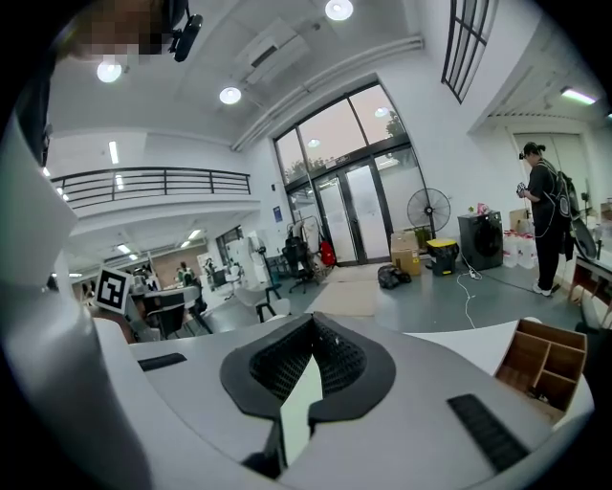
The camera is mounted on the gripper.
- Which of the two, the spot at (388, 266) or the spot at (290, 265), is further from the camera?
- The spot at (290, 265).
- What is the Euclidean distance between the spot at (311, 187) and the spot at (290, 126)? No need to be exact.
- 2.1 m.
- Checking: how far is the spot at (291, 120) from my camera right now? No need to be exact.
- 3.4 m.
